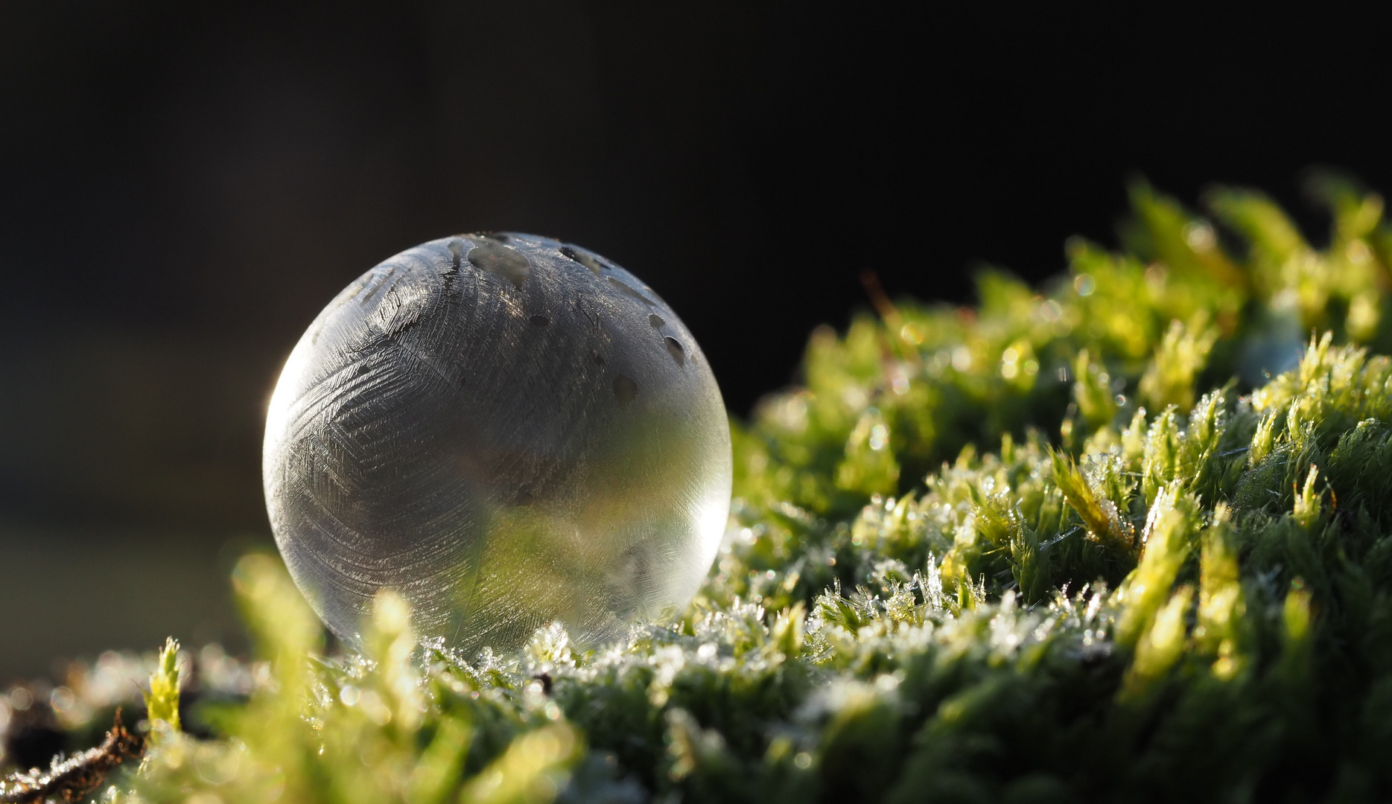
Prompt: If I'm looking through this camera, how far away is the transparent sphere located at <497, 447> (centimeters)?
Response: ~9.2 centimeters

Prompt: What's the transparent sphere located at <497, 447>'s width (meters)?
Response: ~0.035 meters

